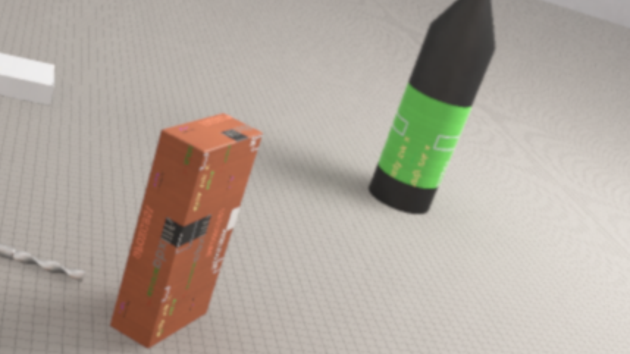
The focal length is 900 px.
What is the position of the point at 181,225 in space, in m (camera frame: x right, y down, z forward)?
(-0.102, 0.037, 0.688)

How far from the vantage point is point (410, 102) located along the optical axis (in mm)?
1139

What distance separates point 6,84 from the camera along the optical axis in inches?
43.28

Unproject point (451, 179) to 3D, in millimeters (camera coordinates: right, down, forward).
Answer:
(206, 5, 1354)

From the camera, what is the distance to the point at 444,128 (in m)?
1.13

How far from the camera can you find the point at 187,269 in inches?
28.66

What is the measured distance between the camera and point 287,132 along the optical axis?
1.31m

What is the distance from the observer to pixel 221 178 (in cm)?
70.8

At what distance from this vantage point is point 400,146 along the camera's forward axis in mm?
1153

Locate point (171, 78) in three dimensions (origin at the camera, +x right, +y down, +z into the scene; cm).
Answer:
(-21.4, -14.6, 136.3)

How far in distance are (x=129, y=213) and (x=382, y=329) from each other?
0.938 ft

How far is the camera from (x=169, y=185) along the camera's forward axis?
685mm

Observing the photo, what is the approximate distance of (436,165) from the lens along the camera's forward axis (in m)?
1.16
